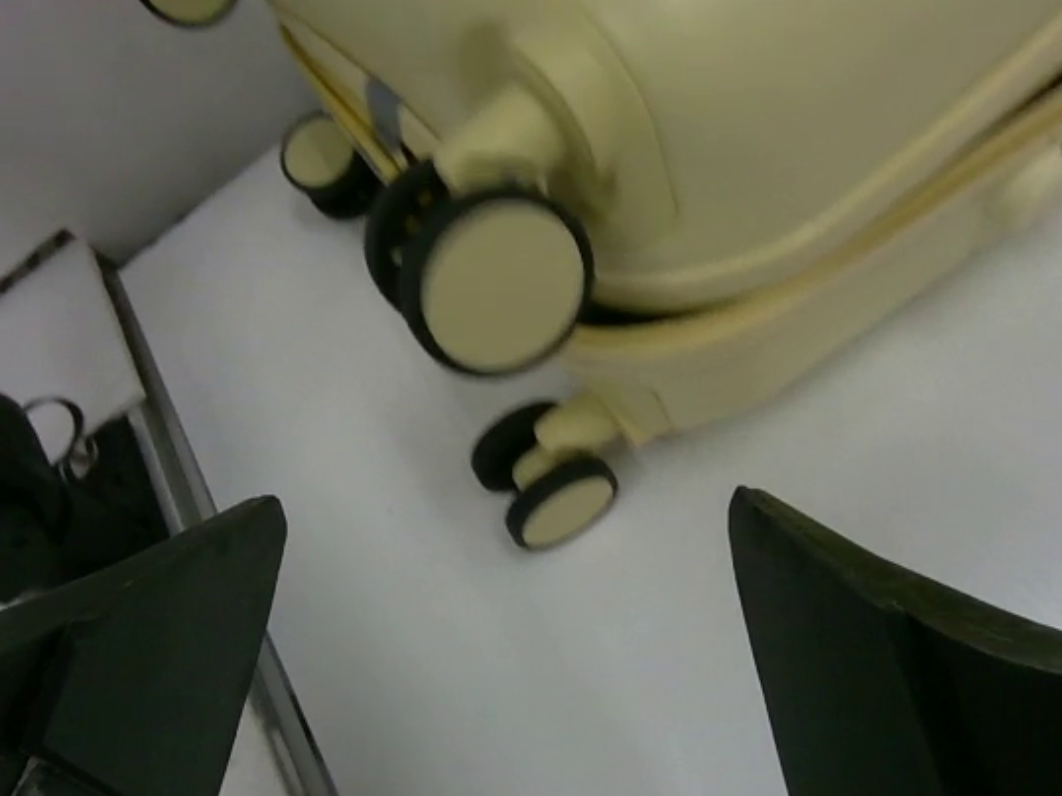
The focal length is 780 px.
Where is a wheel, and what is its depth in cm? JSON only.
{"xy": [574, 493], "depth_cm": 34.7}
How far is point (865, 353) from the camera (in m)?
0.364
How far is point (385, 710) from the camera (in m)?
0.373
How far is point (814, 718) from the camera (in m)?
0.107
